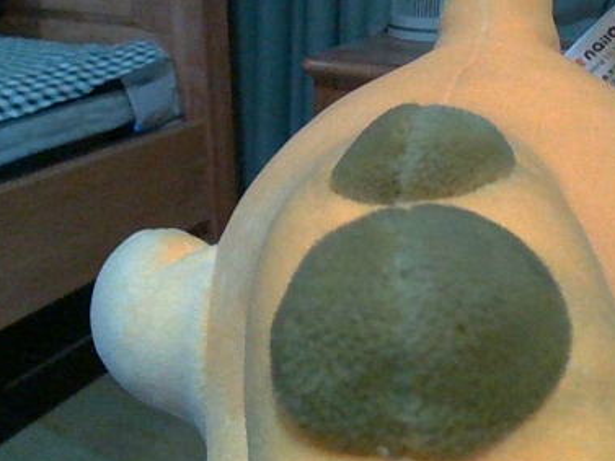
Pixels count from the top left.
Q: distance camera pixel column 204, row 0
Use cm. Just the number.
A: 90.6
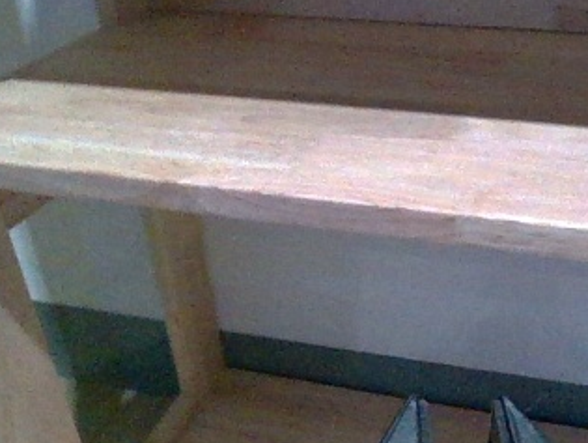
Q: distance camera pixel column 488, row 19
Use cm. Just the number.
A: 56.3
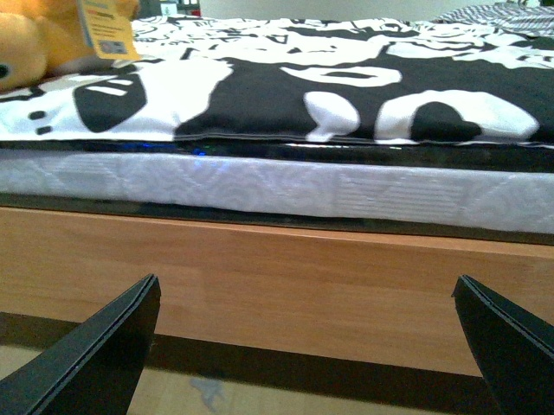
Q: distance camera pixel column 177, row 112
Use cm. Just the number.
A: 28.3
